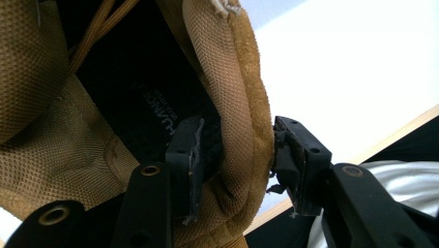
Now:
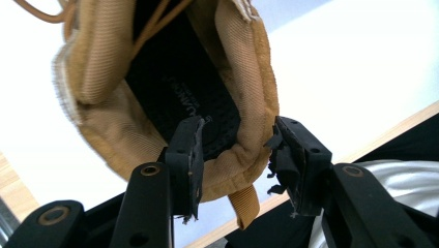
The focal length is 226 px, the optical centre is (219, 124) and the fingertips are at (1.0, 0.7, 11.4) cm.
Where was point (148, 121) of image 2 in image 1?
[115, 138]
